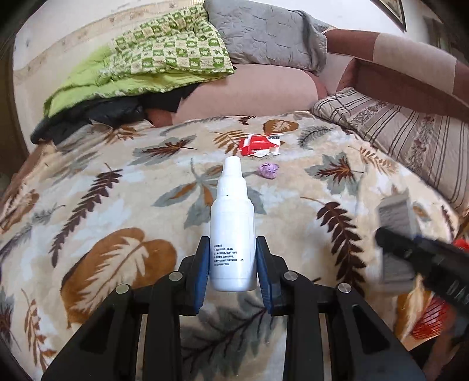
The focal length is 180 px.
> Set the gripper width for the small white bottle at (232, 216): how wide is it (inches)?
About 1.0 inches
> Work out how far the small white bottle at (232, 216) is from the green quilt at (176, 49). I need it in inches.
About 24.0 inches
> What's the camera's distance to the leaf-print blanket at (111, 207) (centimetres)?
About 22.2 centimetres
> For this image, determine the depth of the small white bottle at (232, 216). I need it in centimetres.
About 10.5 centimetres
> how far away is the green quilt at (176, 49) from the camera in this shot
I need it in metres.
About 0.423 metres
